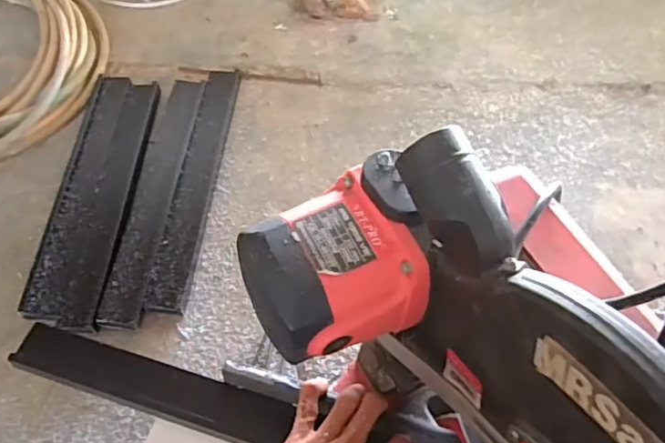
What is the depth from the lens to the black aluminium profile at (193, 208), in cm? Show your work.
Edges: (222, 72), (162, 314)
Real size parallel to the image plane: about 32.3 cm
Apparent size = sqrt((222 - 162)^2 + (314 - 72)^2) = 249 px
Focal length: about 610 px
Depth = focal length * real size / apparent size = 610 * 32.3 / 249 = 79.1 cm
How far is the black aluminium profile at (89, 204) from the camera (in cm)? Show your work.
Edges: (125, 77), (51, 326)
Real size parallel to the image plane: about 33.3 cm
Apparent size = sqrt((125 - 51)^2 + (326 - 77)^2) = 260 px
Depth = focal length * real size / apparent size = 610 * 33.3 / 260 = 78.1 cm
